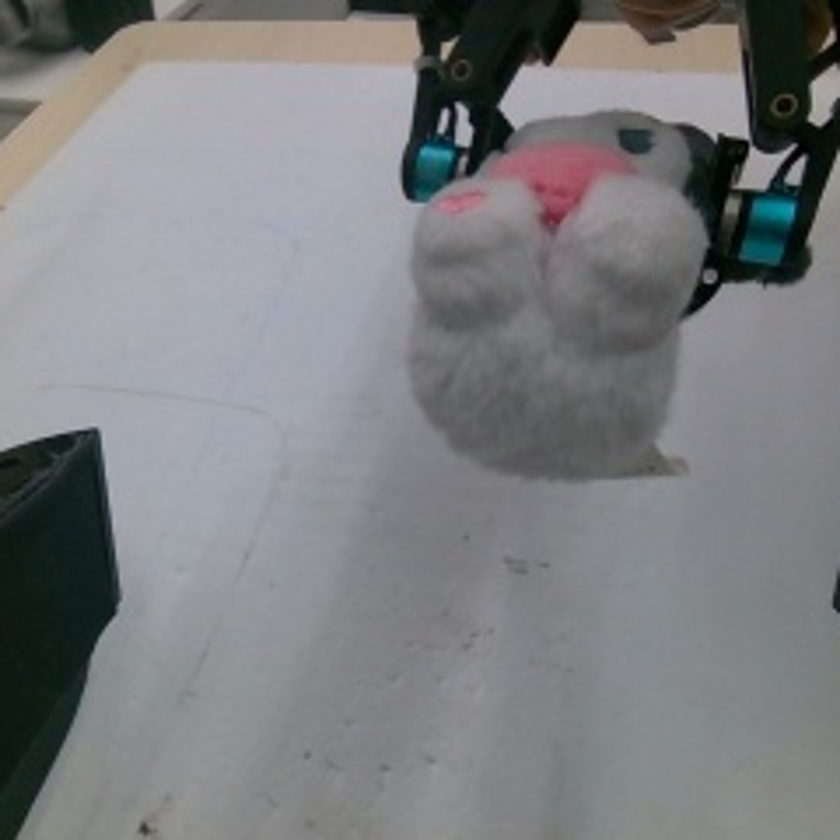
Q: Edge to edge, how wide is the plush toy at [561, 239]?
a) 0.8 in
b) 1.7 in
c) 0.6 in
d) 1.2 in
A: b)
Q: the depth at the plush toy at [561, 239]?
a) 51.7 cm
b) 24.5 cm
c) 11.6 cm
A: c)
